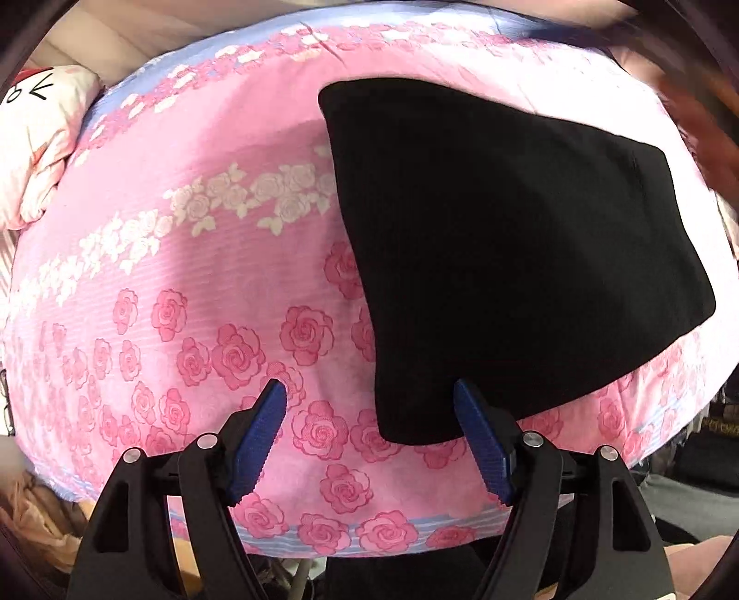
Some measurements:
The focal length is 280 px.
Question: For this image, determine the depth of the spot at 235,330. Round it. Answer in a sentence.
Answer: The z-distance from the camera to the spot at 235,330 is 0.17 m.

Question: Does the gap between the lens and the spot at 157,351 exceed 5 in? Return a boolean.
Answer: true

